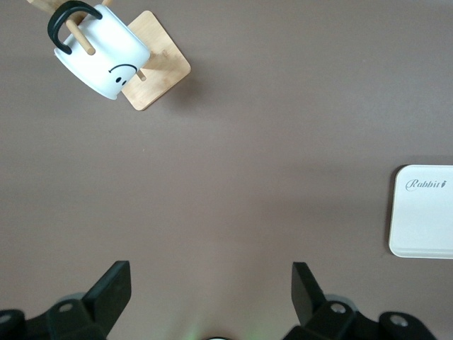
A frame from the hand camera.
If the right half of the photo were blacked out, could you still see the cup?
yes
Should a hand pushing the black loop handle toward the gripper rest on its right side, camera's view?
no
